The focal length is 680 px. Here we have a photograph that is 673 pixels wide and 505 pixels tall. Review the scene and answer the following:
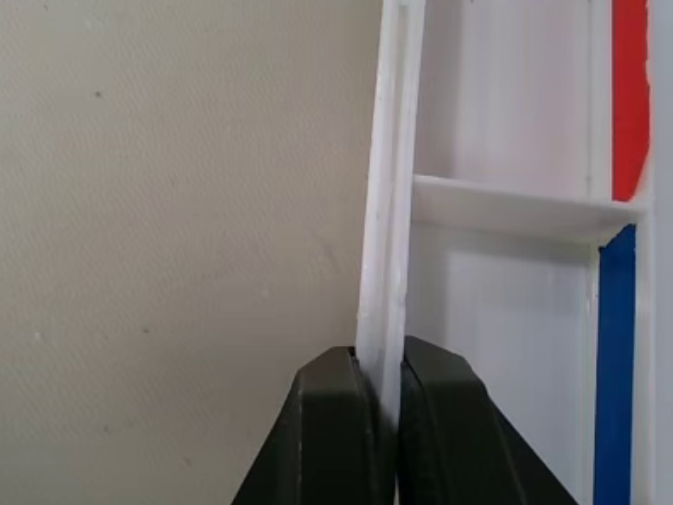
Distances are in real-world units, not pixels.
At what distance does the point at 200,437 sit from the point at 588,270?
0.228 feet

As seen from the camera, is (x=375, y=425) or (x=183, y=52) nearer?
(x=375, y=425)

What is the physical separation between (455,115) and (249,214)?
4.0 centimetres

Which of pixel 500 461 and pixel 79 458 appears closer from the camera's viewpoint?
pixel 500 461

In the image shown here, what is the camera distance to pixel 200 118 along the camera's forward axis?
0.12m

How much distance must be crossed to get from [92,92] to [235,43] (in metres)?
0.03

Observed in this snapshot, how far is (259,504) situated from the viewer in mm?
63

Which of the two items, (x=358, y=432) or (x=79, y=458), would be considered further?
(x=79, y=458)

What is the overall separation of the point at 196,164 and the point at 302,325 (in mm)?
33

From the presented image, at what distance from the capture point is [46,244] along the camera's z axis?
107mm

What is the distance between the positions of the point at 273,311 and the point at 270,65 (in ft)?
0.14

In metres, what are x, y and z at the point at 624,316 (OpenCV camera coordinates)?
(0.047, 0.010, 0.109)

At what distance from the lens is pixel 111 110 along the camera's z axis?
11.5 centimetres

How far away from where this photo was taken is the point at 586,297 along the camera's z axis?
113 millimetres

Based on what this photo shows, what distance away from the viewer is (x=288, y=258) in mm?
110

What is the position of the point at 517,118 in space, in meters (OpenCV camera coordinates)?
(0.032, -0.023, 0.121)

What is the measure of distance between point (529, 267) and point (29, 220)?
0.08m

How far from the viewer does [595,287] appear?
113mm

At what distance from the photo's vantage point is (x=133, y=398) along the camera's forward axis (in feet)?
0.33

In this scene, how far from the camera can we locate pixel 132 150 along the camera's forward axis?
11.3 cm

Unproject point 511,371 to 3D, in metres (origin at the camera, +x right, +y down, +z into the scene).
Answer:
(0.029, 0.019, 0.109)
